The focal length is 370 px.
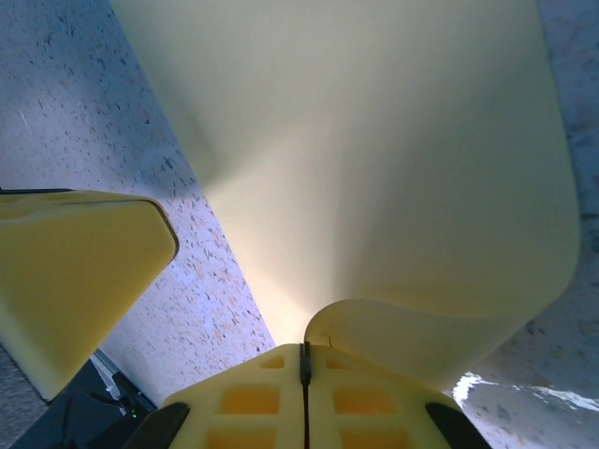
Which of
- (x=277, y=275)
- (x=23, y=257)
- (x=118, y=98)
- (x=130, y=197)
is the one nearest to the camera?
(x=23, y=257)

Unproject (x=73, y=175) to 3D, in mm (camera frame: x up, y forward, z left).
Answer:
(33, 225, 141)

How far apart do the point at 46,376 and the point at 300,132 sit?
69mm

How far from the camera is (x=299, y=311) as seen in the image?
0.114 m

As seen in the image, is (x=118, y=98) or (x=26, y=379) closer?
(x=26, y=379)

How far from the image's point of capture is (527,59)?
0.049 meters

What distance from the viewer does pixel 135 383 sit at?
1.395 feet

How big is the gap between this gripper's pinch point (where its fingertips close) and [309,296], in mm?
21

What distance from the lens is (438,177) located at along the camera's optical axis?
64mm

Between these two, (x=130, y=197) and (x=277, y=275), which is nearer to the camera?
(x=130, y=197)

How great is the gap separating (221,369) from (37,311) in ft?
0.457

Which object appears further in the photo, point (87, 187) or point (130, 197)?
point (87, 187)

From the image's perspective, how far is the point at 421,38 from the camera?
0.056 meters

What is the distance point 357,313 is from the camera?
0.090 m

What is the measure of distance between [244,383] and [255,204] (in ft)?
0.168

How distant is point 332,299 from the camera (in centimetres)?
10.0

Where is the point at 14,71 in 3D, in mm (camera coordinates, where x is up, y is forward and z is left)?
(94, 216, 171)

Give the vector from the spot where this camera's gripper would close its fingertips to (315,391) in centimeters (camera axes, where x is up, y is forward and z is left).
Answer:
(0.5, -2.6, -0.1)

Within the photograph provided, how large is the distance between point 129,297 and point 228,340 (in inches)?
3.75

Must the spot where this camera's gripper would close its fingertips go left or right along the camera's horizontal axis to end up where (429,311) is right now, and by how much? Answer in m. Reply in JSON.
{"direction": "right", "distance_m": 0.026}

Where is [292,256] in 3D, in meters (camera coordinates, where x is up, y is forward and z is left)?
(-0.008, 0.104, 0.002)

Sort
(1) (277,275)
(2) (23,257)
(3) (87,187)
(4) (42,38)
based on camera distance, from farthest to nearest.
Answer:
(3) (87,187)
(4) (42,38)
(1) (277,275)
(2) (23,257)

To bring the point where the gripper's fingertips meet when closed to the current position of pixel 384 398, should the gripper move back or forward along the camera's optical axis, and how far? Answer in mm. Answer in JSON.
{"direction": "back", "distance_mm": 25}

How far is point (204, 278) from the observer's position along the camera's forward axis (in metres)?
0.154

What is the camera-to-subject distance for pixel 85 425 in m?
0.398

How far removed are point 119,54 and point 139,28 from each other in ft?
0.067

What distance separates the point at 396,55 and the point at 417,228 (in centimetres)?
3.2
